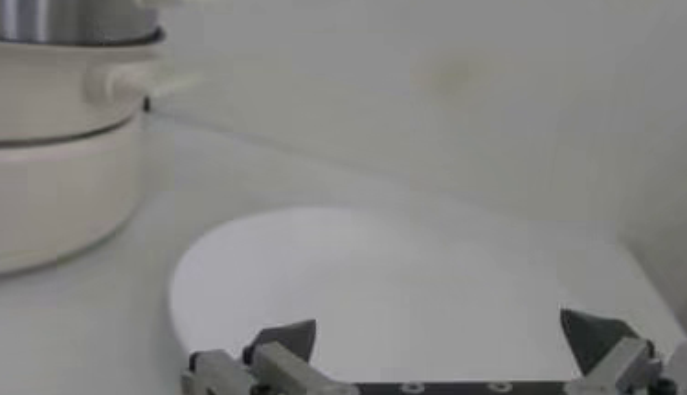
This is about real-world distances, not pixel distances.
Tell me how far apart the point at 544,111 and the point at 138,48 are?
1.582 feet

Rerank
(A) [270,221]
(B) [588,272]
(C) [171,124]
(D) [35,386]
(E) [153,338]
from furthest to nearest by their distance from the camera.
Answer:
(C) [171,124] > (B) [588,272] > (A) [270,221] > (E) [153,338] > (D) [35,386]

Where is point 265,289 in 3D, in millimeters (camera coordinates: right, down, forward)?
(-53, 65, 441)

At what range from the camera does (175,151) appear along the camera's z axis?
0.694 meters

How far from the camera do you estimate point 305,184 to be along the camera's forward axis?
2.259 ft

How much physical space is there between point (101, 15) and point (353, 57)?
39.7 centimetres

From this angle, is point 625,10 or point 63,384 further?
point 625,10

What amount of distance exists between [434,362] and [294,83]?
45.2 centimetres

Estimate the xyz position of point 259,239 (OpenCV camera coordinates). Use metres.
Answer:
(-0.063, 0.033, 0.486)

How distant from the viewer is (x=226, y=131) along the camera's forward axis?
31.21 inches

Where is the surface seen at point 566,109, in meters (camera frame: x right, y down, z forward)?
(0.270, -0.106, 0.706)

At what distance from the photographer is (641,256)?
0.745m

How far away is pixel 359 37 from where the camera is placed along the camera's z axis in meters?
0.728

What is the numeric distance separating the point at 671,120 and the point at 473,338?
0.432 meters

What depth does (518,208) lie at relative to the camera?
29.78 inches

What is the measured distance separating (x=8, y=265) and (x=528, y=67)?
0.555 m

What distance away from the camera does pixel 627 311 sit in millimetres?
556

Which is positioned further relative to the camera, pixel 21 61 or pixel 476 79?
pixel 476 79

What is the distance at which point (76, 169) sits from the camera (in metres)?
0.409

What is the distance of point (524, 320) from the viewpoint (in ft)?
1.549

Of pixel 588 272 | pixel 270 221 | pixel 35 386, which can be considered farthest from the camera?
pixel 588 272

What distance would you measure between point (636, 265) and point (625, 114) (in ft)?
0.589

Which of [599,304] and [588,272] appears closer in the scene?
[599,304]
